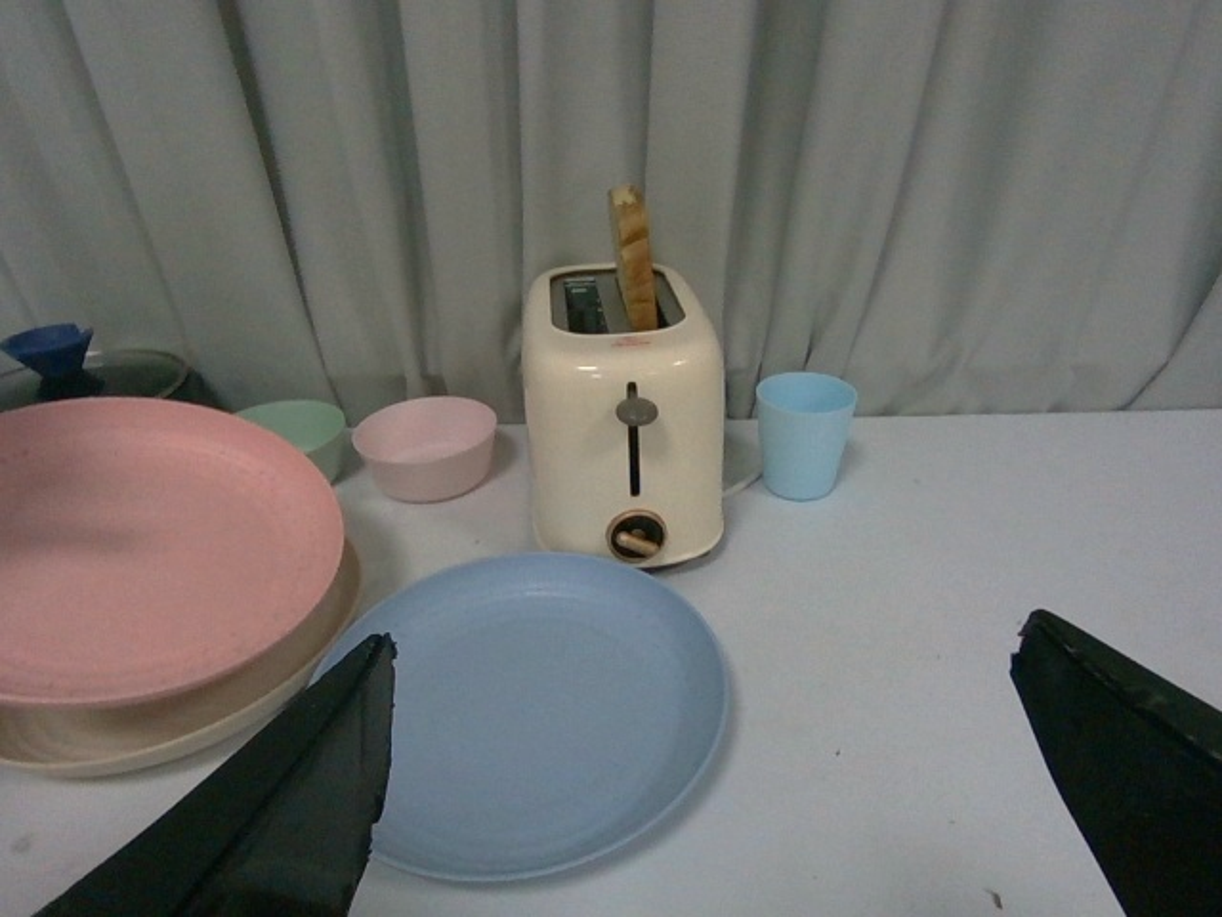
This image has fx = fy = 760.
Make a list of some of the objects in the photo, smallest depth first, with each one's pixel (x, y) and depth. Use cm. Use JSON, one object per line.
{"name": "beige plate", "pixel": [52, 742], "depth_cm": 40.5}
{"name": "blue plate", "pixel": [550, 709], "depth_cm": 41.8}
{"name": "pink plate", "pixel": [151, 549], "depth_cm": 44.0}
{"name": "cream toaster", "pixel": [625, 425], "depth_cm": 45.7}
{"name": "bread slice", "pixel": [629, 214], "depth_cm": 49.6}
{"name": "light blue cup", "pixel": [804, 419], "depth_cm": 55.5}
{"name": "pink bowl", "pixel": [422, 449], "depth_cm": 66.9}
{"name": "green bowl", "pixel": [317, 428], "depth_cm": 67.2}

